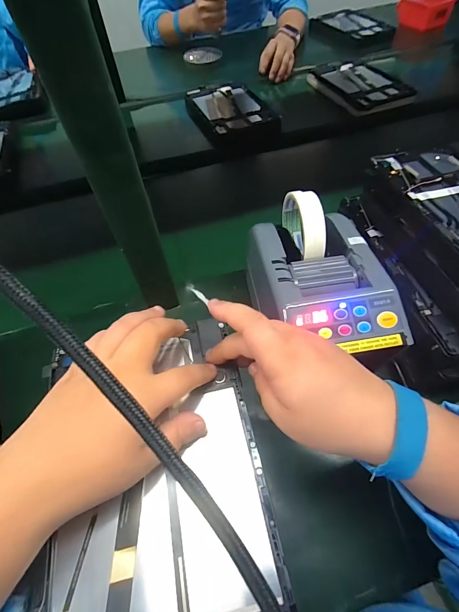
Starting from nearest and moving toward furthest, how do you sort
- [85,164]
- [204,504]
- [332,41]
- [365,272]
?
[204,504] < [85,164] < [365,272] < [332,41]

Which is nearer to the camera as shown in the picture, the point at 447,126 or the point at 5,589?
the point at 5,589

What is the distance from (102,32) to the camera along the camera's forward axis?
0.720 m

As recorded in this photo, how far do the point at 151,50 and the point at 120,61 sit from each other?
11.6 cm

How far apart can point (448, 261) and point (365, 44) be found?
1048 mm

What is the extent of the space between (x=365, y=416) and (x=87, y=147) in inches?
10.56

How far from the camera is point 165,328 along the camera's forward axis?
0.739ft

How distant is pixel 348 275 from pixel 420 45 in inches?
49.83

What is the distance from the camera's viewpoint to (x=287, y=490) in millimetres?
317

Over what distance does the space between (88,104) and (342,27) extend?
1168 mm

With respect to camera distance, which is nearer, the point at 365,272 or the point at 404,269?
the point at 365,272

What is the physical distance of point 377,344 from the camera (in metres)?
0.261

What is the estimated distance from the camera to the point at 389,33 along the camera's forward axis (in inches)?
38.24

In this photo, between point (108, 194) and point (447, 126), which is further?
point (447, 126)

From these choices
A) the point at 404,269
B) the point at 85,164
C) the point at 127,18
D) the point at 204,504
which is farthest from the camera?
the point at 127,18

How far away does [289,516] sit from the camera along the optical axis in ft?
1.004

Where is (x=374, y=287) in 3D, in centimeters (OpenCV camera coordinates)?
(12.8, -1.6, 27.6)

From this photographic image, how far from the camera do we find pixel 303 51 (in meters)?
1.107

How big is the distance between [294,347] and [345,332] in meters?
0.089

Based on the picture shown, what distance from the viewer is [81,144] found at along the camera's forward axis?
0.234m

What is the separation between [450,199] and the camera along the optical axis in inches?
13.30

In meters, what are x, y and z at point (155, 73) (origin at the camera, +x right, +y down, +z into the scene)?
(-0.259, -0.816, 1.101)

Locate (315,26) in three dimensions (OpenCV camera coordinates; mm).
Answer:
(289, -938, 1053)
